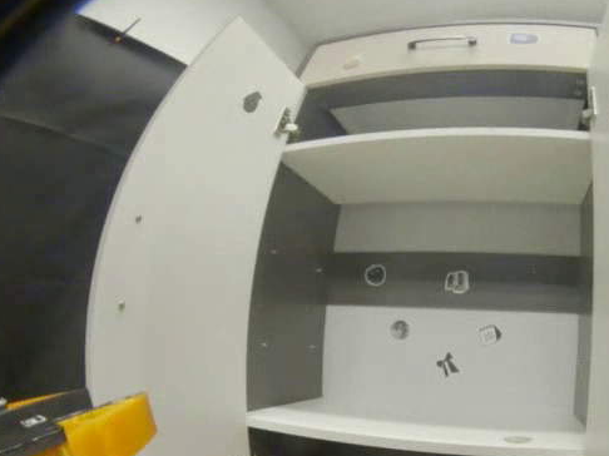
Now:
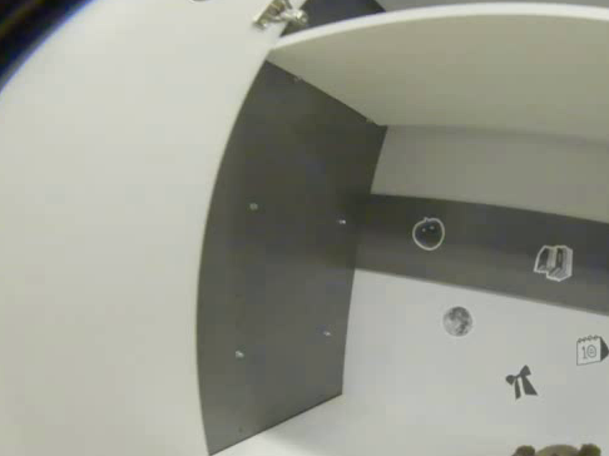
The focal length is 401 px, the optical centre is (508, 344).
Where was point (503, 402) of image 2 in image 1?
[435, 380]
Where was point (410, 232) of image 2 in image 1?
[363, 275]
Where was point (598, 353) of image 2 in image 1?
[494, 337]
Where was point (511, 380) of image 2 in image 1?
[440, 364]
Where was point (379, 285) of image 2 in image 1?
[344, 313]
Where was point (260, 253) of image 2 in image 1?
[277, 282]
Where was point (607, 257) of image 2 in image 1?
[492, 273]
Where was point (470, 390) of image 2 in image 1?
[412, 375]
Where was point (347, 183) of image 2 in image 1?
[320, 246]
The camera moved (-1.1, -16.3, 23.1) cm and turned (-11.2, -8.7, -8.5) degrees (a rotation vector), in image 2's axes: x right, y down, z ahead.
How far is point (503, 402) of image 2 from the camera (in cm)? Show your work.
Match in image 1: (435, 380)
Lens distortion: too large to triangulate
Estimated depth ≈ 51.1 cm
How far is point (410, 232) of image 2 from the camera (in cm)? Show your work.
Match in image 1: (363, 275)
Lens distortion: too large to triangulate
Estimated depth ≈ 48.9 cm
